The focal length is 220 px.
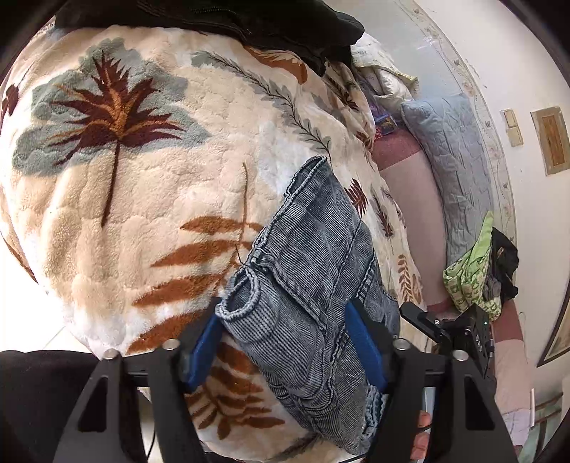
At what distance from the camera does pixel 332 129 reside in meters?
0.286

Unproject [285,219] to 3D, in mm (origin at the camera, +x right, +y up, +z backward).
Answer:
(1, 16, -139)

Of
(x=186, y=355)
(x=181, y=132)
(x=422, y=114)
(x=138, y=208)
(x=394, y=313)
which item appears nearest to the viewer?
(x=186, y=355)

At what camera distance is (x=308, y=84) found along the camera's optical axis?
0.293 meters

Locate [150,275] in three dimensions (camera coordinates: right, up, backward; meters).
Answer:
(-0.067, -0.015, -0.094)

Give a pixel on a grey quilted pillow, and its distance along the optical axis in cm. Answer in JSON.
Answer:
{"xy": [449, 160], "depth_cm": 51.6}

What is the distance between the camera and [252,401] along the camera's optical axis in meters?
0.120

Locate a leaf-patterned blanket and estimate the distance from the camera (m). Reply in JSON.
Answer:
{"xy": [142, 185], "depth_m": 0.095}

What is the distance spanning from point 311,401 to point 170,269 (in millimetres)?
105

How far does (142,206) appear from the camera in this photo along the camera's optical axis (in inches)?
3.73

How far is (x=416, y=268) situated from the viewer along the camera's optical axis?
70.8cm

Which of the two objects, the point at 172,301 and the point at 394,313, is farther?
the point at 394,313

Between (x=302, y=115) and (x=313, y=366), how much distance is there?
0.288 metres

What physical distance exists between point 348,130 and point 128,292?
0.423 meters

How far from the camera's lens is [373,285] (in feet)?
0.617

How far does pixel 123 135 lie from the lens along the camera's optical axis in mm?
84

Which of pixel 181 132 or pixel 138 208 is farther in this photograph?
pixel 181 132

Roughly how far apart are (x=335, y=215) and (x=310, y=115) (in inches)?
7.40

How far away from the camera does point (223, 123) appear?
145 mm
